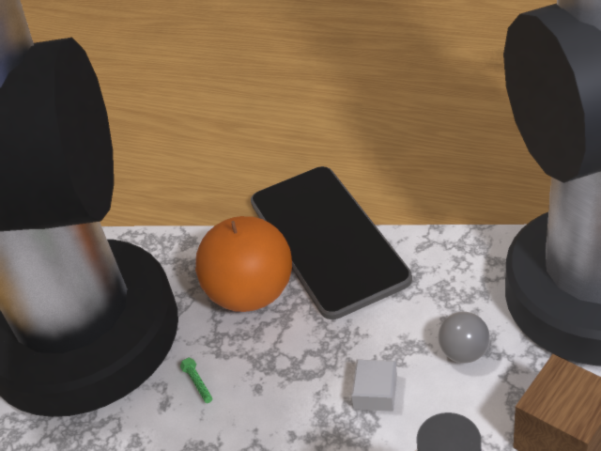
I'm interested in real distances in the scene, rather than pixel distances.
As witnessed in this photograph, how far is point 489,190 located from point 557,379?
0.225m

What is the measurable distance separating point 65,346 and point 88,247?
0.077 metres

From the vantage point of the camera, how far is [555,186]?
548mm

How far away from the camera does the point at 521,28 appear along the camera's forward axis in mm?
490

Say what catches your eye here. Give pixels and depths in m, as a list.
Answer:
- block (375,385): 0.580 m
- bolt (195,378): 0.616 m

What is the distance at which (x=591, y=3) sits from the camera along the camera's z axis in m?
0.448

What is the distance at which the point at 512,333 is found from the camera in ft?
2.021

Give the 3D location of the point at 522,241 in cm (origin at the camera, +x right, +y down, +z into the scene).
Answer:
(15.5, 1.1, 62.7)

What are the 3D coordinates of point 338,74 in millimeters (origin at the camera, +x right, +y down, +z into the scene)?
(36, -145, 864)

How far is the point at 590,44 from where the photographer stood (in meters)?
0.450

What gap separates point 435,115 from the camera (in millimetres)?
800

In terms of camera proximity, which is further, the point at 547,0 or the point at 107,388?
the point at 547,0

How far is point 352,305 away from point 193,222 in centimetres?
17.1

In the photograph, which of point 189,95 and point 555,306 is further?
point 189,95

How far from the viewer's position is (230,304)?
0.634 m

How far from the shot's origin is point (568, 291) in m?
0.588

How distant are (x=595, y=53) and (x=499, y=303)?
0.769 feet
